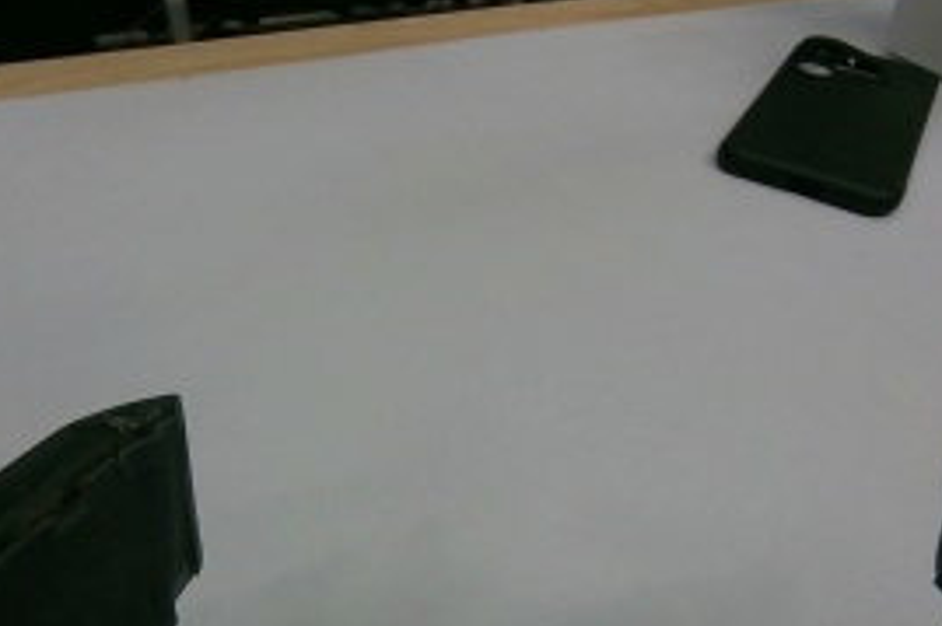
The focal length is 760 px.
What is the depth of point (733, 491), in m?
0.198
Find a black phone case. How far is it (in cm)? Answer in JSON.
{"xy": [824, 138], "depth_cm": 33.1}
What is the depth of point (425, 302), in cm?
24.5
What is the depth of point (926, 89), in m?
0.381
